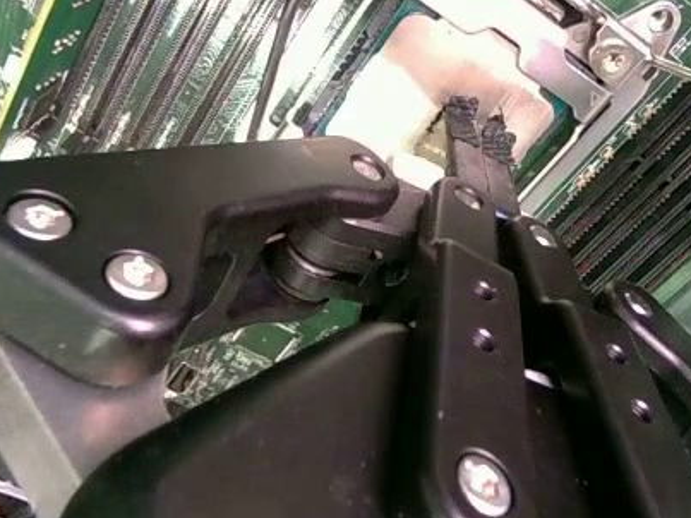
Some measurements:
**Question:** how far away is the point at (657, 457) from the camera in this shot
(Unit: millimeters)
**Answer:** 76 mm

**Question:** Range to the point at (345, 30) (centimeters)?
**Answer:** 14.9 cm

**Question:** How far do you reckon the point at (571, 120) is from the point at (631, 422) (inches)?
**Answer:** 3.7 in

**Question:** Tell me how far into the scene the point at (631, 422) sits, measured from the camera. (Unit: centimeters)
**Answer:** 8.0 cm

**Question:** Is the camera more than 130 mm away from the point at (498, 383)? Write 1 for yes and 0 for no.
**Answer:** 0

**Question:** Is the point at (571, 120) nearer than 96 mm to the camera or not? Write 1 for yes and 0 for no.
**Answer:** 0

